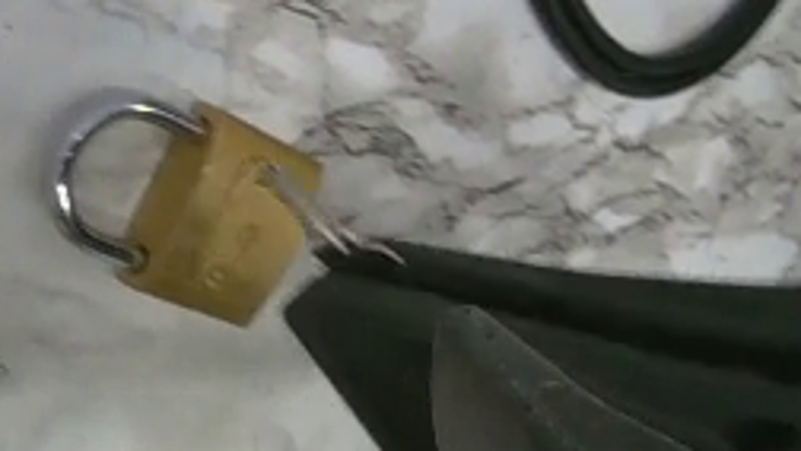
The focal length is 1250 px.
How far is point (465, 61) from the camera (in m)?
0.279
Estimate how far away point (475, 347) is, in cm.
12.8
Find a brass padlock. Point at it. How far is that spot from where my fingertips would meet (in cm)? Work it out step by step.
Where the fingertips would meet: at (184, 337), depth ≈ 14.9 cm
Brass padlock: at (217, 236), depth ≈ 23.2 cm
Ahead = object depth - fingertip depth = 23.2 - 14.9 = 8.3 cm
Right of the fingertips ≈ 0.3 cm
Down from the fingertips ≈ -0.8 cm
Total distance = √(ahead² + right² + down²) = √(8.3² + 0.3² + (-0.8)²) = 8.3 cm
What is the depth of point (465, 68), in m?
0.279
